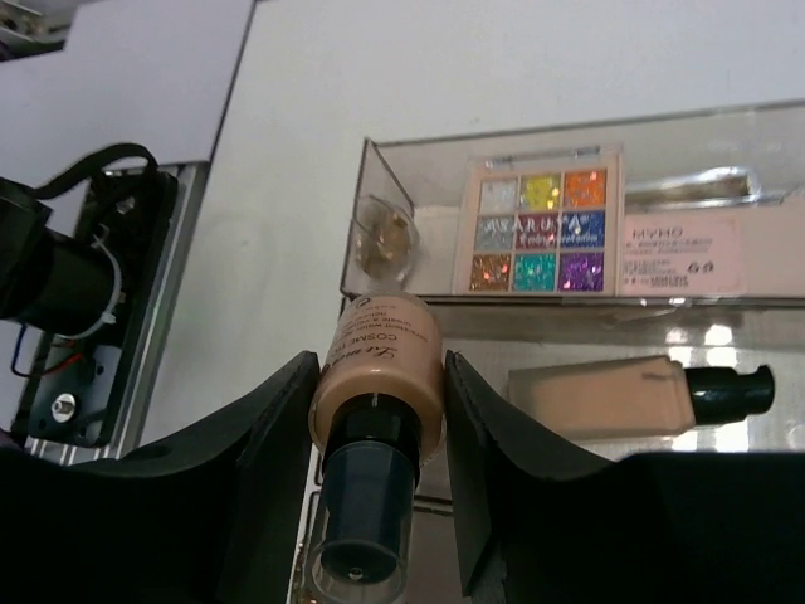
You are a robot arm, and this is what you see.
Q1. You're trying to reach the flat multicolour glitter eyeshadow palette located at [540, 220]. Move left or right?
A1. Right

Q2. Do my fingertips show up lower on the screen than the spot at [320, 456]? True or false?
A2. False

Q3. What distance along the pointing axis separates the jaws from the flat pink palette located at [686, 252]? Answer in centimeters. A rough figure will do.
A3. 6 centimeters

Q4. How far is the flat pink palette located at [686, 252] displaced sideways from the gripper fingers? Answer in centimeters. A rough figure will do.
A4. 12 centimeters to the right

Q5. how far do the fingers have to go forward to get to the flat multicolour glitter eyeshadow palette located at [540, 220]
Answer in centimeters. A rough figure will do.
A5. 9 centimeters

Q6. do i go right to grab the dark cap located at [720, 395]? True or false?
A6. True

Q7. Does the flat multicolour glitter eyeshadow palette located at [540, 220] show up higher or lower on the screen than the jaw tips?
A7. Higher

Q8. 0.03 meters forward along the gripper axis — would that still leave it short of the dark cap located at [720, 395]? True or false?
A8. False

